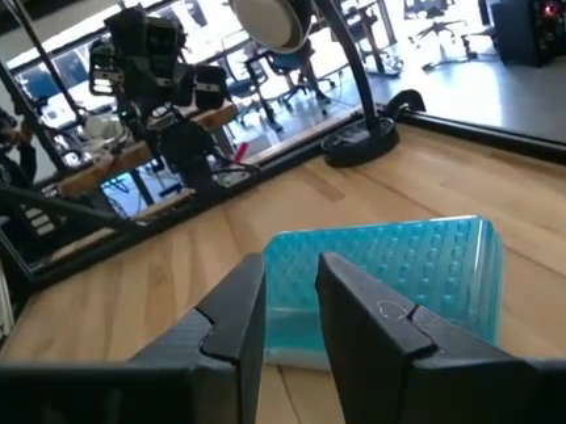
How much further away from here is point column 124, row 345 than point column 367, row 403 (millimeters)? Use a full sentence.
The depth of point column 124, row 345 exceeds that of point column 367, row 403 by 397 millimetres.
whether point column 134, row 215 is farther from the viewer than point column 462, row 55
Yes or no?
no
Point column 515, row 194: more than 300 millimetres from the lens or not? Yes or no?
yes
